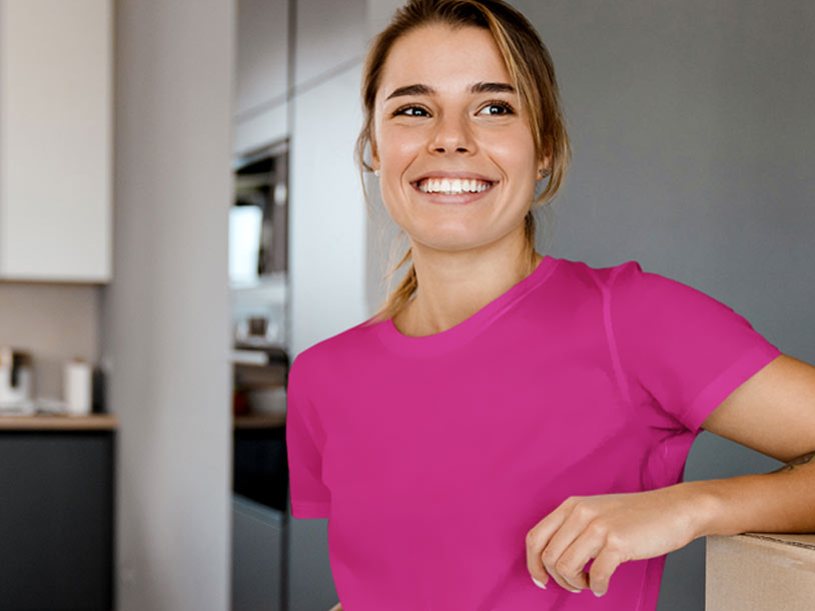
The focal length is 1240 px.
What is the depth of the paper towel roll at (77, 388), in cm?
519.5
